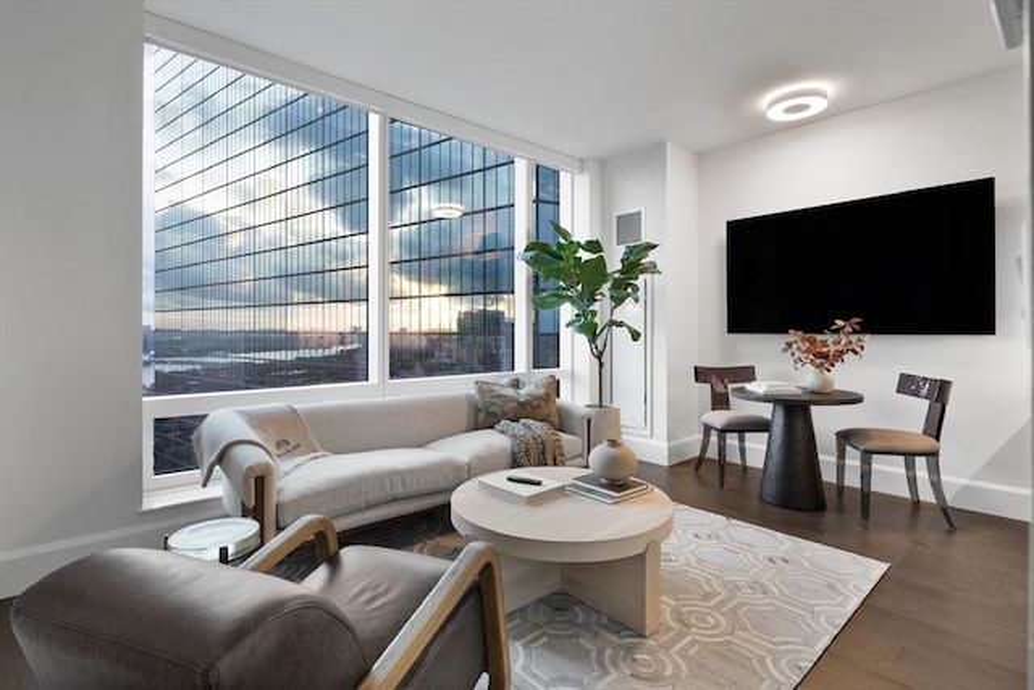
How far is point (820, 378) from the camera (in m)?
3.373
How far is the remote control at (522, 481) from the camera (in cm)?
233.8
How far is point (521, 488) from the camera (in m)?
2.256
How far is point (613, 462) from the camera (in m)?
2.220
